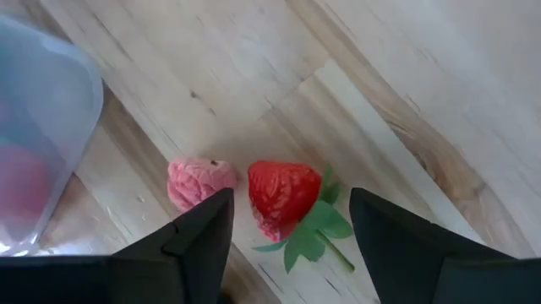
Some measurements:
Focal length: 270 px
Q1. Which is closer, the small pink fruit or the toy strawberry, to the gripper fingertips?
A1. The toy strawberry

